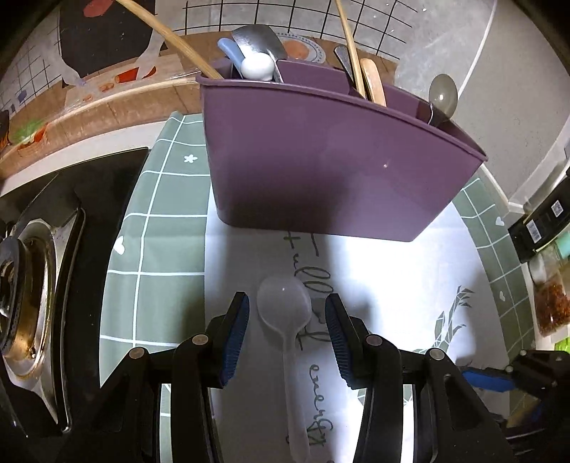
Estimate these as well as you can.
The spot at 230,218 is at a depth of 15cm.
From the spot at 141,83 to the spot at 385,215 it is 32cm.
In the comparison between the spot at 407,243 and the spot at 224,389, the closer to the camera is the spot at 224,389.
By my estimate, the spot at 221,419 is 9cm from the camera.
The straight-line distance between the spot at 230,218 and the spot at 407,243 is 16cm.
The spot at 385,215 sits 15cm from the camera.
Of the spot at 141,83 and the spot at 221,377, the lower depth value goes to the spot at 221,377.
